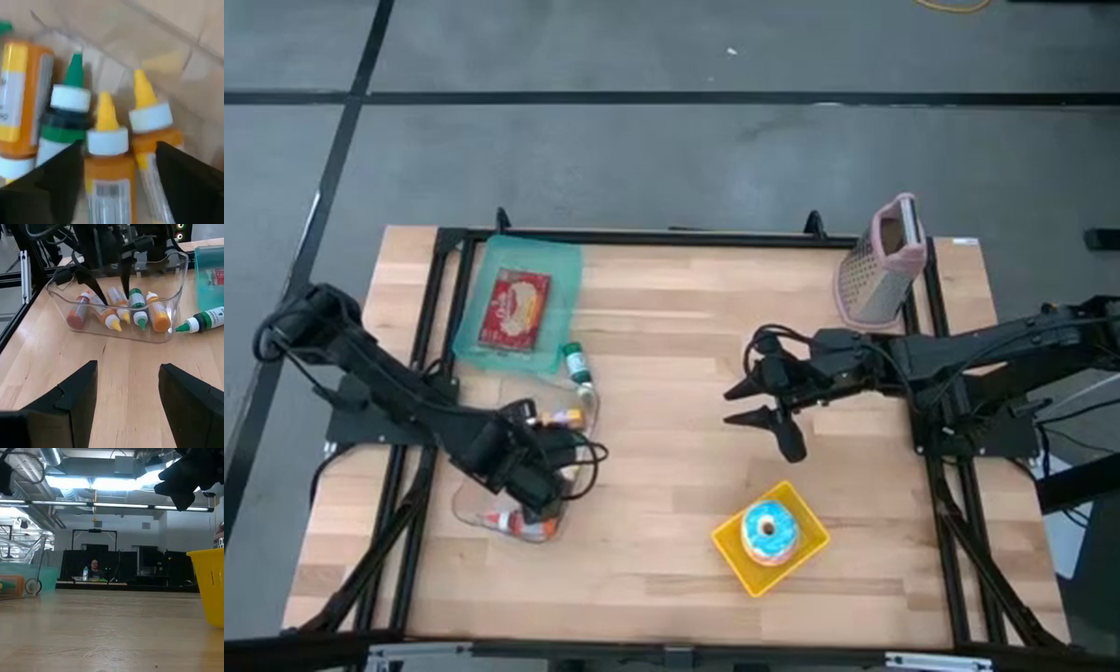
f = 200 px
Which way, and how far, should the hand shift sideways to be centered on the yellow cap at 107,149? left 0.5 centimeters
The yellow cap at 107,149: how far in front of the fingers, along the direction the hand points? approx. 1.5 centimeters
